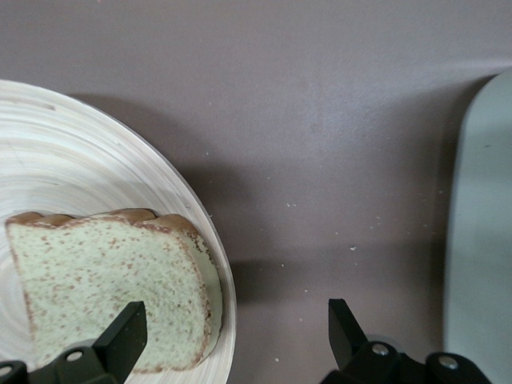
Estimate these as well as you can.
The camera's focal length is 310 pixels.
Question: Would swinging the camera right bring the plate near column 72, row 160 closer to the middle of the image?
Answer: No

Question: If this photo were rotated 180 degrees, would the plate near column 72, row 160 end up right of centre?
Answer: Yes

